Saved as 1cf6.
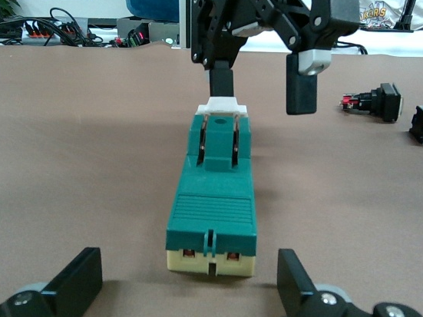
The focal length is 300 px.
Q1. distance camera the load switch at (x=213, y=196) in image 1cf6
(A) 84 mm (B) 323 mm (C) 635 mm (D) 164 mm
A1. D

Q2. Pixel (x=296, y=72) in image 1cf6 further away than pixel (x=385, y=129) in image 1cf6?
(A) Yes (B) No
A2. B

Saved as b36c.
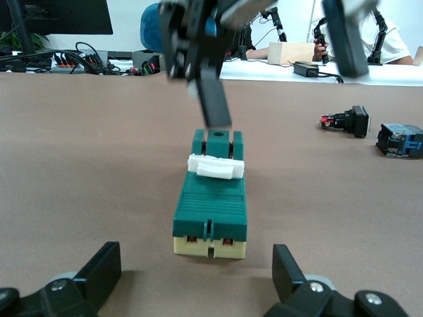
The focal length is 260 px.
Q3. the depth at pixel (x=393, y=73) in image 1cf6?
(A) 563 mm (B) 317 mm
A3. A

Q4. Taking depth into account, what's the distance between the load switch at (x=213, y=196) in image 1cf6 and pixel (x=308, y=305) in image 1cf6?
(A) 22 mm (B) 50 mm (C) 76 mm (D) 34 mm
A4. C

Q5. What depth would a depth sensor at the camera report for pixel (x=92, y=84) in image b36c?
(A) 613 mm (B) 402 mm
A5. A

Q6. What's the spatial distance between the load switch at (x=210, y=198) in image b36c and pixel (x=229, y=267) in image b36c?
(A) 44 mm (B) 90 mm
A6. A

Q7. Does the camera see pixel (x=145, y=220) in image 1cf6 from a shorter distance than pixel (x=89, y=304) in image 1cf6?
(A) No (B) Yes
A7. A

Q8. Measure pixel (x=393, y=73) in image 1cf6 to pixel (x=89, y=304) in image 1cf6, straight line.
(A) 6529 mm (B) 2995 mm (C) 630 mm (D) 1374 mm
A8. C

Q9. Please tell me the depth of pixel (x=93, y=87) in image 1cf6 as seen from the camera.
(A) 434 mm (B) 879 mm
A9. A

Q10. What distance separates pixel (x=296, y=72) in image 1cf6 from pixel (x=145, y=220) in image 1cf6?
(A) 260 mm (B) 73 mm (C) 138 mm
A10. C

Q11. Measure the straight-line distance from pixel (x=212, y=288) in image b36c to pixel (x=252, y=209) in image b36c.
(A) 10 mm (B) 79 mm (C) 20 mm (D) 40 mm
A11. B

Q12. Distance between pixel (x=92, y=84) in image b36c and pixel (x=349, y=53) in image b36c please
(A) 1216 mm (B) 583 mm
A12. B

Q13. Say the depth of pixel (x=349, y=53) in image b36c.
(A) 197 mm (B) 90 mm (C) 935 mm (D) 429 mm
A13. A

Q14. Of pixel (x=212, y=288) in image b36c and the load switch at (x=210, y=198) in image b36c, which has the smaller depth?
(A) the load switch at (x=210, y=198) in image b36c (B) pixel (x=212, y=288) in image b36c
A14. B

